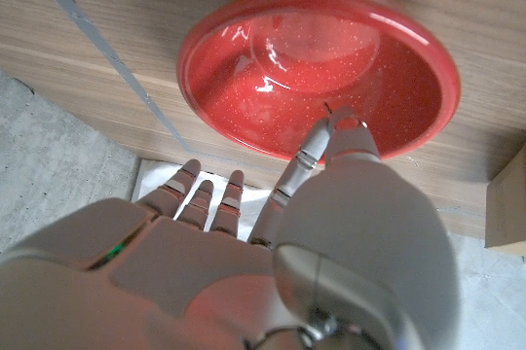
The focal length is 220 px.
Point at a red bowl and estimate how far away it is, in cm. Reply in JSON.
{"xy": [281, 56], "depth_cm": 17.1}
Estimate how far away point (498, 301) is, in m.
0.702
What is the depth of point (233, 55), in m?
0.166
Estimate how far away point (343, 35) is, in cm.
14.2
